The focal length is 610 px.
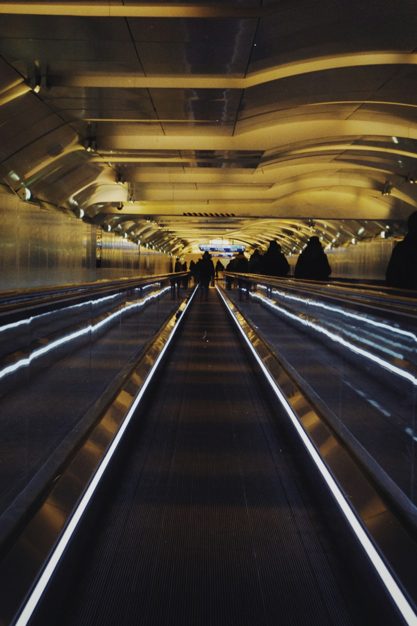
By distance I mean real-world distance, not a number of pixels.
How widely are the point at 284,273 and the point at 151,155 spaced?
18.2ft

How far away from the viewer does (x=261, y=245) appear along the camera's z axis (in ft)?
237

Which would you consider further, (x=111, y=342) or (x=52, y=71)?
(x=52, y=71)

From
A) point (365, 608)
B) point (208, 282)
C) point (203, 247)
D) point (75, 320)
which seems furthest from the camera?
point (203, 247)

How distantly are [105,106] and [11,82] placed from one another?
2553mm

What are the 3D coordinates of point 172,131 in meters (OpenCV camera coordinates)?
(-0.95, -4.82, 16.12)

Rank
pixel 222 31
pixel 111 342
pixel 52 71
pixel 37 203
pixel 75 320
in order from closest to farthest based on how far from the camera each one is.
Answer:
pixel 75 320
pixel 111 342
pixel 222 31
pixel 52 71
pixel 37 203

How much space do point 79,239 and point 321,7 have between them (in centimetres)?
2027

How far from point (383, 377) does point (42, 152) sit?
15.2m

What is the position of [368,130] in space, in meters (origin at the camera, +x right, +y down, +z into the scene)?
(4.24, -4.83, 16.06)

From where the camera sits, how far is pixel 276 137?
16.4 m

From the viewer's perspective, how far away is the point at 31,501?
3.21 m

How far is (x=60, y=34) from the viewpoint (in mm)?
9492

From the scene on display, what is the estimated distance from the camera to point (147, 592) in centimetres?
294

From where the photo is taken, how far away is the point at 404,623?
2.43 m

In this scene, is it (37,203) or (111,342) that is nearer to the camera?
(111,342)

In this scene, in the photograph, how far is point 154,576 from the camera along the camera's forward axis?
10.2 ft

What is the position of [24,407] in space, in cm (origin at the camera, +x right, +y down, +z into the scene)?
(-99, 51, 326)

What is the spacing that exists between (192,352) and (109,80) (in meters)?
5.56

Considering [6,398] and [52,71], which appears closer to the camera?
[6,398]

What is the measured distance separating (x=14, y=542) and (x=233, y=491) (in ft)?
5.98

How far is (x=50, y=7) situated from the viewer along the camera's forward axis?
852cm

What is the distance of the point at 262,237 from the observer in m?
64.0
